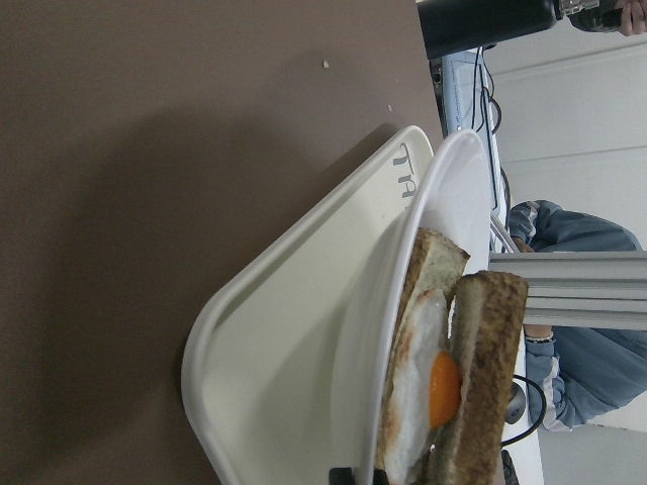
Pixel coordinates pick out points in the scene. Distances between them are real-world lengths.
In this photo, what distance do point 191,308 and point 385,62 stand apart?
0.243 metres

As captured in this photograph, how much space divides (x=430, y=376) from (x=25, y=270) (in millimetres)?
131

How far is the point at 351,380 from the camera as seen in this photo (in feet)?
0.541

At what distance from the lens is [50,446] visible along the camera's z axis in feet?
0.416

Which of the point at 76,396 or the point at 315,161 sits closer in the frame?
the point at 76,396

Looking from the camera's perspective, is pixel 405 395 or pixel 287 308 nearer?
pixel 405 395

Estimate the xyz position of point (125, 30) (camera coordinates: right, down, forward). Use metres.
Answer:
(-0.062, -0.067, 0.147)

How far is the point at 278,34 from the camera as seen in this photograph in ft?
0.720

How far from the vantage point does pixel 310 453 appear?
0.234 m

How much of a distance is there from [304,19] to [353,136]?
72 millimetres

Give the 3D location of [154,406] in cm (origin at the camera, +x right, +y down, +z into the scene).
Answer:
(-5.6, 5.4, 15.6)

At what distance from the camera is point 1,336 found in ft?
0.377

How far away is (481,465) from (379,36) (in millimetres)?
275

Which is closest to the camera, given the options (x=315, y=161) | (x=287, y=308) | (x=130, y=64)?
(x=130, y=64)

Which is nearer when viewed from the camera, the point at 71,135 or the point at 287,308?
the point at 71,135

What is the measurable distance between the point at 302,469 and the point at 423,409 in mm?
93

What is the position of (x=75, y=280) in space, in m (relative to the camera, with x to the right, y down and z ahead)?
(-0.071, 0.010, 0.133)

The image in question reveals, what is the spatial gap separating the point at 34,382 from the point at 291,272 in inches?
4.64

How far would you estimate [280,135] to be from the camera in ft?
0.717

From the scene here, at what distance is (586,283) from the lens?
18.33 inches

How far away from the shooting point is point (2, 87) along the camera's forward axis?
11.5cm

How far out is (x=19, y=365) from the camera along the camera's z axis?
0.119 meters

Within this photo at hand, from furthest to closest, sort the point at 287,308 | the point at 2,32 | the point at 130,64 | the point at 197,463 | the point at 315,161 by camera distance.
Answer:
1. the point at 315,161
2. the point at 287,308
3. the point at 197,463
4. the point at 130,64
5. the point at 2,32
